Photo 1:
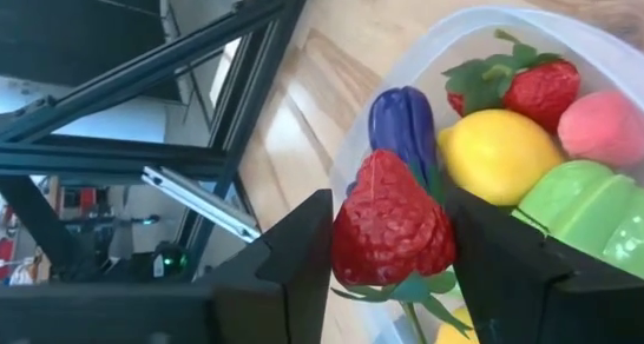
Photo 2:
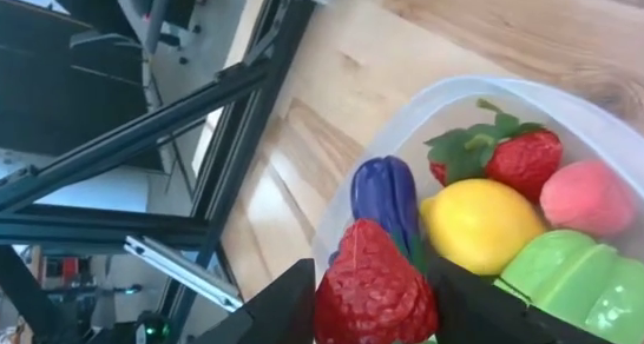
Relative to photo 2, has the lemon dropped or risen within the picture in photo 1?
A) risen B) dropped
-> A
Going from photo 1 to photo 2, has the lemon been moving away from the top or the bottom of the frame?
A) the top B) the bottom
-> A
